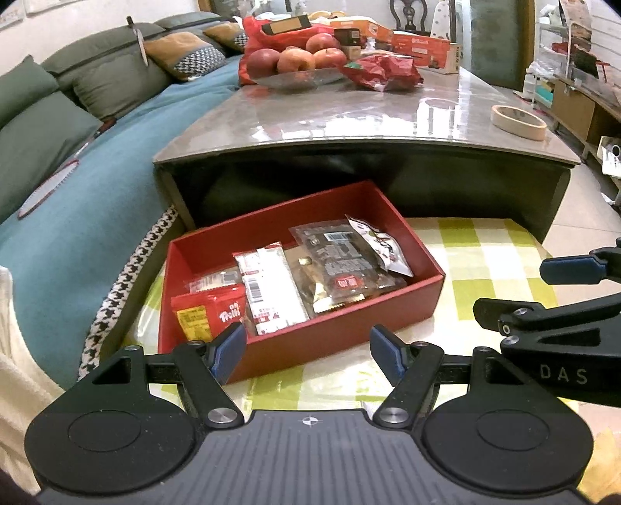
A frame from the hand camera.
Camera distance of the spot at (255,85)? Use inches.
The spot at (255,85) sits about 25.7 in away.
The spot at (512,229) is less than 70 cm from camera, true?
yes
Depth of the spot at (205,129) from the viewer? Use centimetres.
Depth: 43.3 cm.
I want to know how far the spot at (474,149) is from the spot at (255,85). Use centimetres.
That's roughly 59.2 cm.
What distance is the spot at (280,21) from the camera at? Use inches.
Roughly 21.8 in from the viewpoint.
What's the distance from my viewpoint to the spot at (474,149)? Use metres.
About 0.297 m from the camera.
